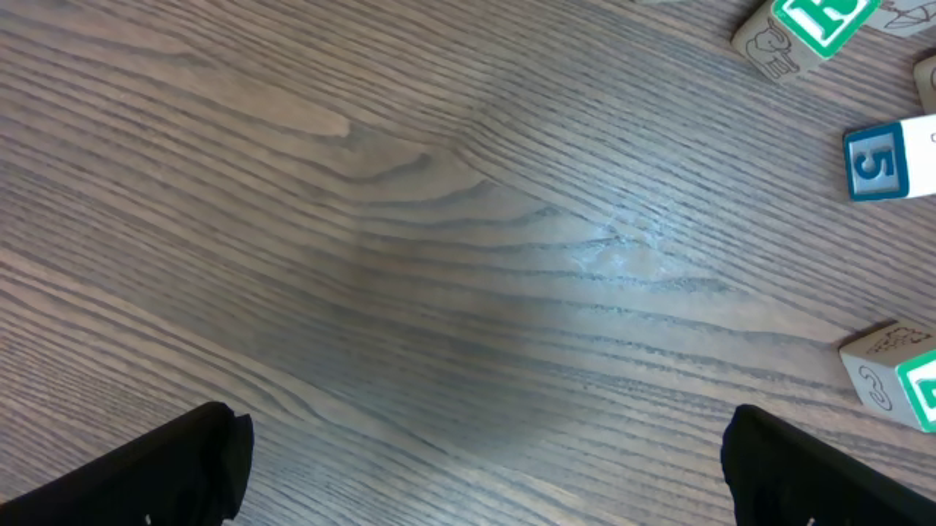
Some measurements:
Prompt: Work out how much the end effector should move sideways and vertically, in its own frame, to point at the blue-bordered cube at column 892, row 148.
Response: Right by 6.5 inches, up by 1.3 inches

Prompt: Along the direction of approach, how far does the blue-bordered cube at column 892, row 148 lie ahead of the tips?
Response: Roughly 4.5 inches

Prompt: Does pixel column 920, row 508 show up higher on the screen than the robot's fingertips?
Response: No

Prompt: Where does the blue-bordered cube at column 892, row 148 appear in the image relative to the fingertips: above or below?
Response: Above

